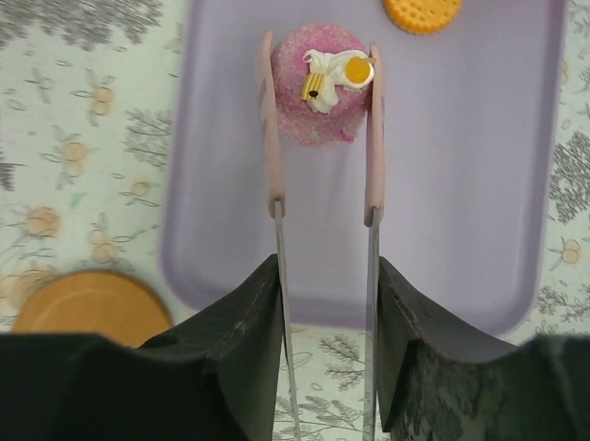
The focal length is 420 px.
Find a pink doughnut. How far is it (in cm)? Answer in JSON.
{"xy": [310, 128], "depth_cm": 17.2}
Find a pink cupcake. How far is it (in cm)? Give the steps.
Position in the image: (321, 75)
Opposite edges: (317, 24), (331, 145)
Span in pixels = sqrt((331 - 317)^2 + (145 - 24)^2) = 122 px
Physical span: about 5.3 cm
Distance = focal length * physical span / span in pixels = 420 * 5.3 / 122 = 18.2 cm
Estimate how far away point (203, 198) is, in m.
0.241
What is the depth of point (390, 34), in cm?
25.0
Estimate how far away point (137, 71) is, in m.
0.240
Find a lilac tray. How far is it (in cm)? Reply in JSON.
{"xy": [472, 83], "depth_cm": 25.4}
